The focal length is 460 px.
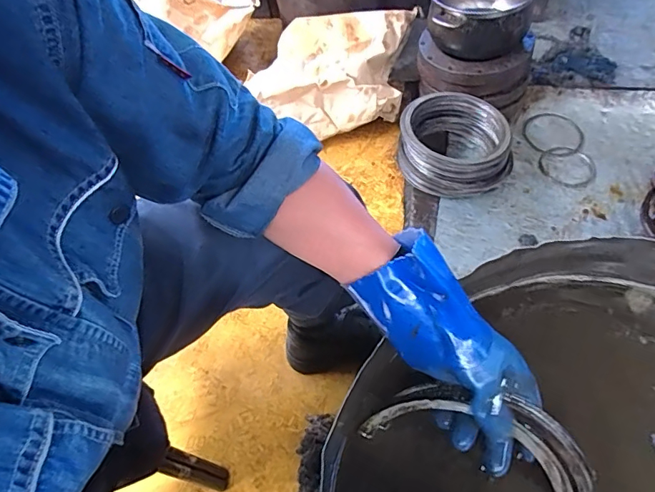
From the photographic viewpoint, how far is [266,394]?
2.731ft

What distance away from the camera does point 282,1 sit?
1.24 meters

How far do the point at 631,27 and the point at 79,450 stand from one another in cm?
169.9

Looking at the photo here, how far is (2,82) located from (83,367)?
0.527ft

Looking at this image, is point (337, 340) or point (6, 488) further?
point (337, 340)

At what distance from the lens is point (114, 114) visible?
275 millimetres

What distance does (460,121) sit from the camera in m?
1.05

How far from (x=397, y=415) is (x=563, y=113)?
37.53 inches

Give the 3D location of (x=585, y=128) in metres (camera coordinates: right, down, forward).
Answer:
(0.609, -0.278, 1.092)

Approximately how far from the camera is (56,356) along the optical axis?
26.0 cm

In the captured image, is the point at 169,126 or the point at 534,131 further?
the point at 534,131

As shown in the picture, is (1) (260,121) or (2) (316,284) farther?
(2) (316,284)

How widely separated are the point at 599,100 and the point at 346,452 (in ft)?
3.47

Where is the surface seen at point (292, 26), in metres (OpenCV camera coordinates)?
(-0.084, -0.520, 1.093)

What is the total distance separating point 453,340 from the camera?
1.265 feet

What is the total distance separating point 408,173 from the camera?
0.98 metres

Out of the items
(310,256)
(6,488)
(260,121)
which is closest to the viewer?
(6,488)

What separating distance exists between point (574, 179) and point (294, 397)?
2.463 feet

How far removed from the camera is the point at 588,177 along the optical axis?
1012 mm

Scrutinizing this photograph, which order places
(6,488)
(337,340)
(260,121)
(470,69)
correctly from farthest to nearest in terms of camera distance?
(470,69) > (337,340) > (260,121) > (6,488)

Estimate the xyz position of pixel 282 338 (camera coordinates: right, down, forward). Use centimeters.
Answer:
(-8.7, 17.8, 89.0)

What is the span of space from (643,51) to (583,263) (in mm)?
1073

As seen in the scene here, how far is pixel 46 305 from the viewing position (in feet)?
0.84
